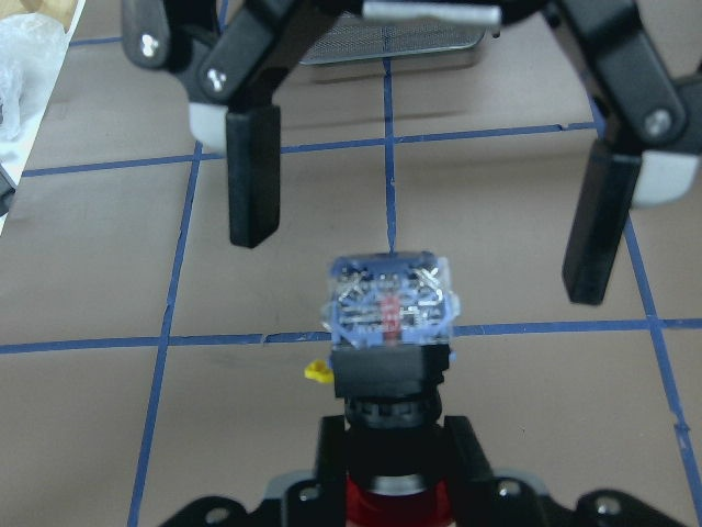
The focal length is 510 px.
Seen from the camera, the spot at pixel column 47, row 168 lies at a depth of 651mm.
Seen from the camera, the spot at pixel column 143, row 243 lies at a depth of 581mm.
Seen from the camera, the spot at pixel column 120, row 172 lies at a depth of 632mm.
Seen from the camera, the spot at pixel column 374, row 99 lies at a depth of 631mm.
